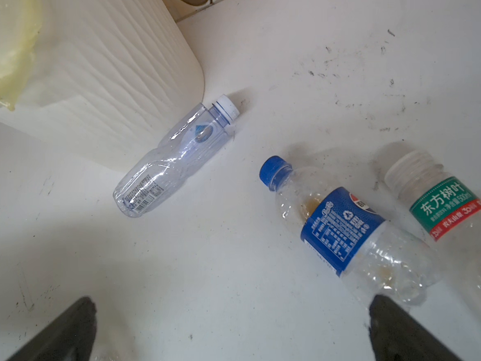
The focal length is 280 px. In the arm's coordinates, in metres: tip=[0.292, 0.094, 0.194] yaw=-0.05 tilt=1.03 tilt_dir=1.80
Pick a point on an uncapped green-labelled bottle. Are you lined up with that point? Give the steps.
Uncapped green-labelled bottle: at (447, 211)
Spot straight below the gripper: (319, 320)
Gap right in the image ~ 0.106 m
Gap up in the image ~ 0.063 m
Image right, in the arm's axes = (cos(yaw), sin(yaw)) = (cos(-0.05), sin(-0.05)) = (0.999, -0.050)
Image up, in the arm's axes = (-sin(yaw), cos(yaw)) = (0.050, 0.999)
Move = gap right * image right + gap up * image up = 0.106 * (0.999, -0.050) + 0.063 * (0.050, 0.999) = (0.109, 0.058) m
Goal = tip + move = (0.292, 0.094) + (0.109, 0.058) = (0.401, 0.152) m
Length of the move = sqrt(0.109**2 + 0.058**2) = 0.123 m
Lined up (within 0.02 m)? 0.123 >= 0.02, so no
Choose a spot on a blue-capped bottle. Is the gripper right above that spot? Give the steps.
Blue-capped bottle: at (341, 232)
Spot straight below the gripper: (319, 320)
Gap right in the image ~ 0.034 m
Gap up in the image ~ 0.054 m
Image right, in the arm's axes = (cos(yaw), sin(yaw)) = (cos(-0.05), sin(-0.05)) = (0.999, -0.050)
Image up, in the arm's axes = (-sin(yaw), cos(yaw)) = (0.050, 0.999)
Move = gap right * image right + gap up * image up = 0.034 * (0.999, -0.050) + 0.054 * (0.050, 0.999) = (0.037, 0.052) m
Goal = tip + move = (0.292, 0.094) + (0.037, 0.052) = (0.329, 0.146) m
Length of the move = sqrt(0.037**2 + 0.052**2) = 0.064 m
Lined up (within 0.02 m)? 0.064 >= 0.02, so no
